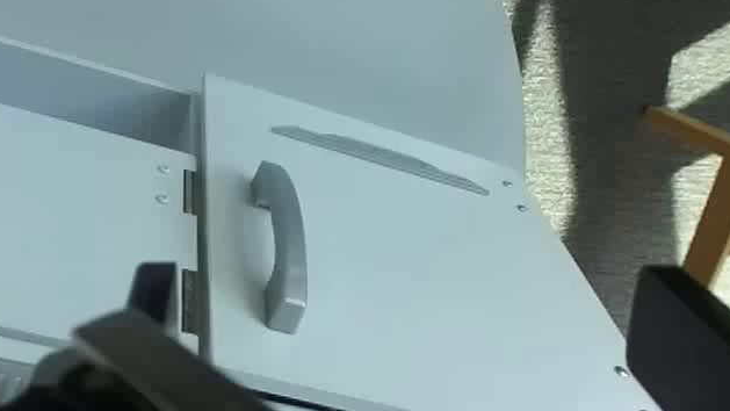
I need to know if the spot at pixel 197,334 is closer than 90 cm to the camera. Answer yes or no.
yes
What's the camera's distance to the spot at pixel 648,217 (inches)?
71 in.
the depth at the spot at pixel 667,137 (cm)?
I'd say 171 cm.
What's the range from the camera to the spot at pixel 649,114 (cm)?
It's roughly 165 cm from the lens.
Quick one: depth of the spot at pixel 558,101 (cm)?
Maybe 163 cm.
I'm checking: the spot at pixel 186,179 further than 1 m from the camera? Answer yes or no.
no
